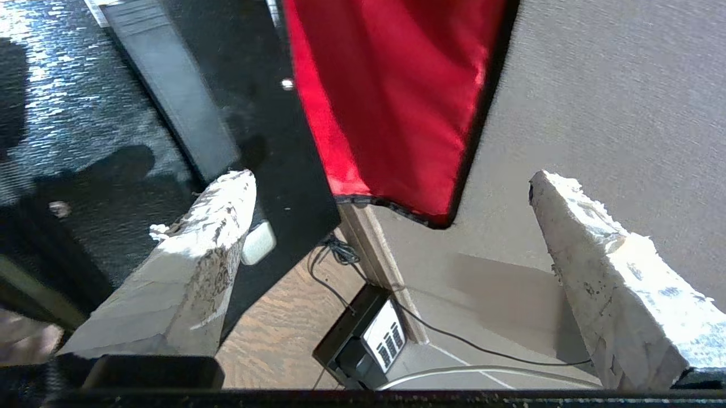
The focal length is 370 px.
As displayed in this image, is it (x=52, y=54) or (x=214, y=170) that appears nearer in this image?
(x=52, y=54)

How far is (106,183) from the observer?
165 mm

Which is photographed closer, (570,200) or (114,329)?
(114,329)

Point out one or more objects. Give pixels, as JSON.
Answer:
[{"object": "black case", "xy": [250, 113]}, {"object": "black telephone", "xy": [366, 340]}]

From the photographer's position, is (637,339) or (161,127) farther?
(161,127)

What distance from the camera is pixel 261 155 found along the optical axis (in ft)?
0.761

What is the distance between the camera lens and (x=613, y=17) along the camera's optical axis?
191 mm

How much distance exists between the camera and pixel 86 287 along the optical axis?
0.170m

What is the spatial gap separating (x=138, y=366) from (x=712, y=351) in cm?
10.0

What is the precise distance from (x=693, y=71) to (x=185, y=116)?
264 mm

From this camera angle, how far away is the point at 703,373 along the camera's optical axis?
0.061m

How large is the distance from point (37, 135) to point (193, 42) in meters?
0.077

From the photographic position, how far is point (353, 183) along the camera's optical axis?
0.432 m

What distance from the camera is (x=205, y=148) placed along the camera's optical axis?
0.197m

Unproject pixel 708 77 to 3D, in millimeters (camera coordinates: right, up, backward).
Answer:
(178, 67, -185)

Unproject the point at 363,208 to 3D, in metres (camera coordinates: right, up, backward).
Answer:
(0.001, -0.003, -0.500)

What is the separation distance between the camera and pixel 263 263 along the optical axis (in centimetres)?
26.3

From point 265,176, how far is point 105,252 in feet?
0.322
